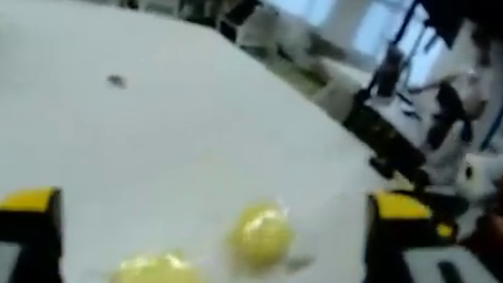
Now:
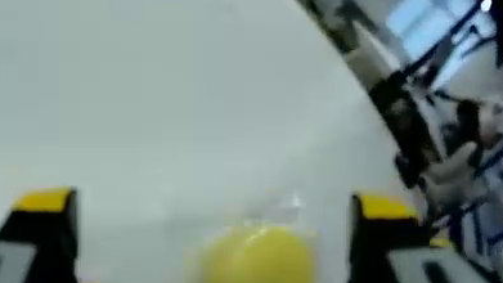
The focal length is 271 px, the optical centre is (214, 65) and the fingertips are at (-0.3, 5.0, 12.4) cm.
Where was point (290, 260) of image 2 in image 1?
[278, 224]
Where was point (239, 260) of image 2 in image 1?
[246, 227]
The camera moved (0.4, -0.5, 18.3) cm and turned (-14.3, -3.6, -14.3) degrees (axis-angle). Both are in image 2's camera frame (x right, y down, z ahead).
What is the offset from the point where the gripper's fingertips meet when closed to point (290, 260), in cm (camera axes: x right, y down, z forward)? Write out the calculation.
Match in image 1: (278, 224)
Lens distortion: too large to triangulate
Depth by eye ≈ 14.9 cm
Right of the camera ≈ 5.3 cm
Down from the camera ≈ 13.8 cm
Offset = (right, down, depth) - fingertips = (5.3, 13.8, 14.9) - (-0.3, 5.0, 12.4) = (5.6, 8.8, 2.5) cm
Between the fingers? no
